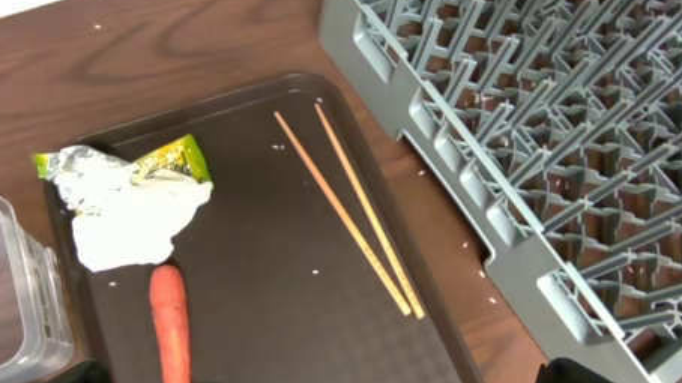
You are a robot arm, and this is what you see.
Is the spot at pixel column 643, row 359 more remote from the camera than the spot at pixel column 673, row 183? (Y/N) N
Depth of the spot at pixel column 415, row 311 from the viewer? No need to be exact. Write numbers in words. Forty-four centimetres
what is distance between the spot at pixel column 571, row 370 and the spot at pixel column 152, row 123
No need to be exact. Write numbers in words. Forty-seven centimetres
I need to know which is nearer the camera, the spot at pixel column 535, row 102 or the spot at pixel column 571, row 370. The spot at pixel column 571, row 370
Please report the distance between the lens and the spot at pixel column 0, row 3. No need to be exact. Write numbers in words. Fifty-one centimetres
